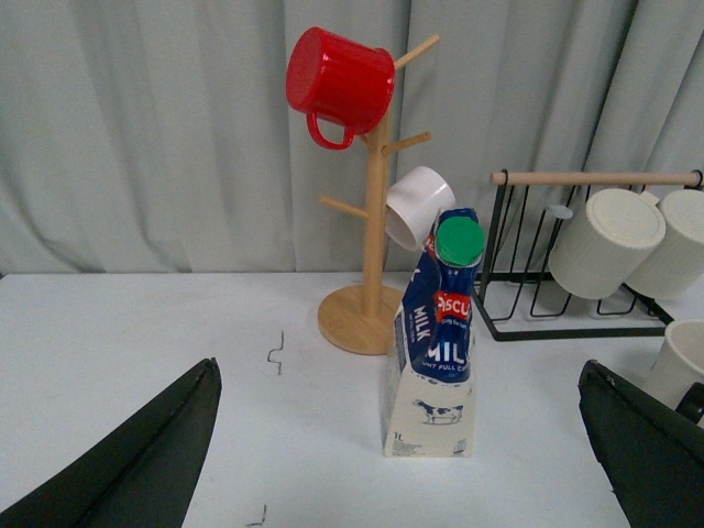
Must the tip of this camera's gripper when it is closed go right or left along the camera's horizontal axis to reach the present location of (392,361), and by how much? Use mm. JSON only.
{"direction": "right", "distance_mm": 27}

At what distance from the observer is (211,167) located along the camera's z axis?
0.500 metres

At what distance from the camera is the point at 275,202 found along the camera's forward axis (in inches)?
21.24

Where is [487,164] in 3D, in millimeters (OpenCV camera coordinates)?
(165, -129, 531)

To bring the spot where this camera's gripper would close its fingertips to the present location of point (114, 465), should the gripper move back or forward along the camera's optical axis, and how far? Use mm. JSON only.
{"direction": "back", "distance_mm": 35}

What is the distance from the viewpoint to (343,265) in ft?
2.027

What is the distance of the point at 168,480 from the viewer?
0.078 metres

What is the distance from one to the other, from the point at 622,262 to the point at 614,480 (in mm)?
395

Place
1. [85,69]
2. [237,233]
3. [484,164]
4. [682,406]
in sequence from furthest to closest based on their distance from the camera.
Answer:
1. [237,233]
2. [484,164]
3. [85,69]
4. [682,406]

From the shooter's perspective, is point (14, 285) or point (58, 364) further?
point (14, 285)

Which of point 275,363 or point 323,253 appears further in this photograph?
point 323,253

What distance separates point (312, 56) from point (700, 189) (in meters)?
0.468

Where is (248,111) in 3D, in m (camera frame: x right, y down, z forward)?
(-0.111, -0.171, 0.469)

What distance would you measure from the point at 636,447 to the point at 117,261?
63.2 cm

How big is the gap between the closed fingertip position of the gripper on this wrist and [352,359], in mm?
382

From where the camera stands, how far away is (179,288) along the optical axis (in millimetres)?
590

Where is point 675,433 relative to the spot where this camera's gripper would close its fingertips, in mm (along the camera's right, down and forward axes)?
(47, 7, -27)

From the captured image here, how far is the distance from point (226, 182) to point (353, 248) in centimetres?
18.5

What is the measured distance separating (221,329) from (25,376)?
0.198m

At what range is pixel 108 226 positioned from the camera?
0.547 metres

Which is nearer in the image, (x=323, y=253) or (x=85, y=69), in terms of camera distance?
(x=85, y=69)

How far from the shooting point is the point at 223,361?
1.541ft

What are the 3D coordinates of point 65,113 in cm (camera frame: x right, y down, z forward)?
(-30.0, -16.5, 45.6)

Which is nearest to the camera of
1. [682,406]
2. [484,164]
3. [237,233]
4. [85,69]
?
[682,406]

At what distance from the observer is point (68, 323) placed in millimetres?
521

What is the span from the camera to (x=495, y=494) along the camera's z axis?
1.128ft

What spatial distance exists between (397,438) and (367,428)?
0.164ft
